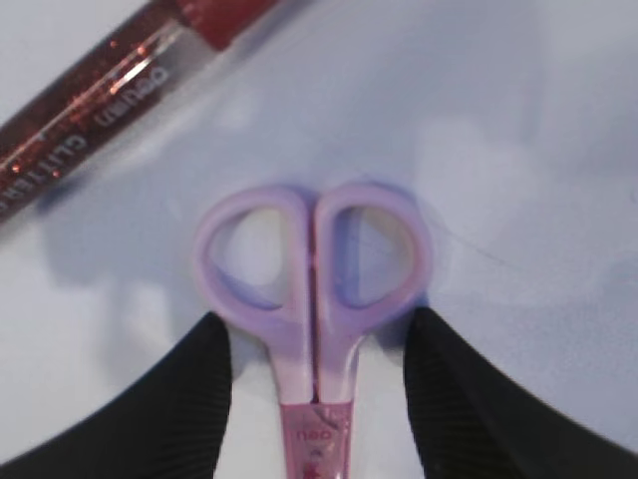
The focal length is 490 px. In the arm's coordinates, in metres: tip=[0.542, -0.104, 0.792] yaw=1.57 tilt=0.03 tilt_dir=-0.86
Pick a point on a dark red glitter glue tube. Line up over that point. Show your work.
Dark red glitter glue tube: pixel (111, 95)
Going straight down, the gripper lands at: (316, 323)
Gap right in the image ~ -0.038 m
Gap up in the image ~ 0.057 m
Image right, in the arm's axes = (cos(yaw), sin(yaw)) = (cos(1.57), sin(1.57)) = (0.001, 1.000)
Image up, in the arm's axes = (-sin(yaw), cos(yaw)) = (-1.000, 0.001)
Move = gap right * image right + gap up * image up = -0.038 * (0.001, 1.000) + 0.057 * (-1.000, 0.001) = (-0.057, -0.038) m
Target = tip + move = (0.542, -0.104) + (-0.057, -0.038) = (0.485, -0.142) m
Length of the move = sqrt((-0.057)**2 + (-0.038)**2) = 0.069 m
Lined up to begin with (within 0.02 m)? 0.069 >= 0.02, so no
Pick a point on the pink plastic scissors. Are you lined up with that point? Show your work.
Pink plastic scissors: pixel (314, 289)
Going straight down, the gripper lands at: (316, 323)
Gap right in the image ~ -0.001 m
Gap up in the image ~ 0.012 m
Image right, in the arm's axes = (cos(yaw), sin(yaw)) = (cos(1.57), sin(1.57)) = (0.001, 1.000)
Image up, in the arm's axes = (-sin(yaw), cos(yaw)) = (-1.000, 0.001)
Move = gap right * image right + gap up * image up = -0.001 * (0.001, 1.000) + 0.012 * (-1.000, 0.001) = (-0.012, -0.001) m
Target = tip + move = (0.542, -0.104) + (-0.012, -0.001) = (0.530, -0.105) m
Length of the move = sqrt((-0.012)**2 + (-0.001)**2) = 0.012 m
Lined up (within 0.02 m)? 0.012 < 0.02, so yes
